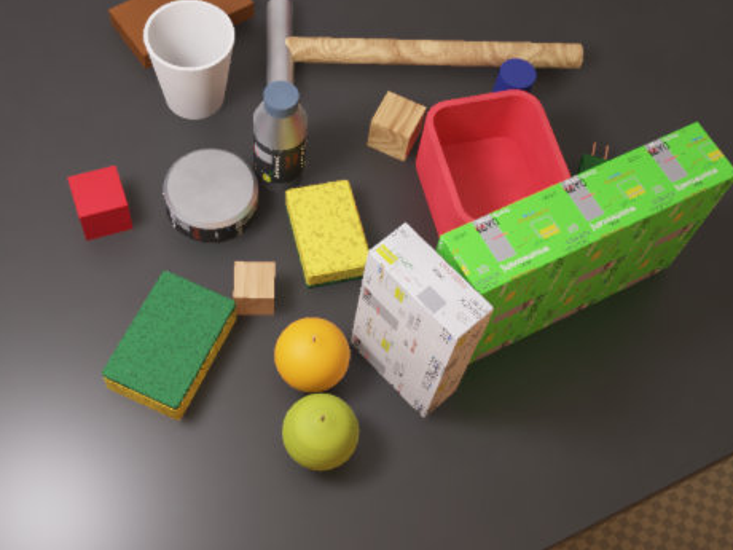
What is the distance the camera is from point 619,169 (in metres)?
0.827

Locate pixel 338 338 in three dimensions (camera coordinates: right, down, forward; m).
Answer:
(-0.023, 0.053, 0.857)

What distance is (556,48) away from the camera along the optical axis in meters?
1.054

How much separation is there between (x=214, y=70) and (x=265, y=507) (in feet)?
1.278

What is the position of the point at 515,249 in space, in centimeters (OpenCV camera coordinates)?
(11.2, -1.9, 78.4)

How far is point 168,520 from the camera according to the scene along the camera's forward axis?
0.826 metres

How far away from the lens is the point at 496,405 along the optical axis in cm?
89.8

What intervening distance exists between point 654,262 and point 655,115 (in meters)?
0.197

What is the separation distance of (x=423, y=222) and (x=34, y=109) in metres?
0.388

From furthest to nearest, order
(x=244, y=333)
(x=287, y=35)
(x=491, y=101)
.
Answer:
(x=287, y=35), (x=491, y=101), (x=244, y=333)

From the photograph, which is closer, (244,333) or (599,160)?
(244,333)

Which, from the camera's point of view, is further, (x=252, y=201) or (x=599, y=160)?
(x=599, y=160)

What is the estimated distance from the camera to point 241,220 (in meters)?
0.926

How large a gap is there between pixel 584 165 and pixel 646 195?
19.1 centimetres

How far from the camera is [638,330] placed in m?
0.944

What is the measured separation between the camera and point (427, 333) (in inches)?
30.34

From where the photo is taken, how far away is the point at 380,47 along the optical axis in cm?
103.5
